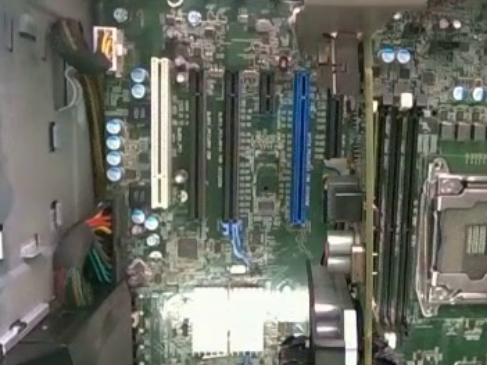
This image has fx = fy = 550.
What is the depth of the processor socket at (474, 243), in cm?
35.8
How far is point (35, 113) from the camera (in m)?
0.243
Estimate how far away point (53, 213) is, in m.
0.266
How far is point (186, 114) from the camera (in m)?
0.323
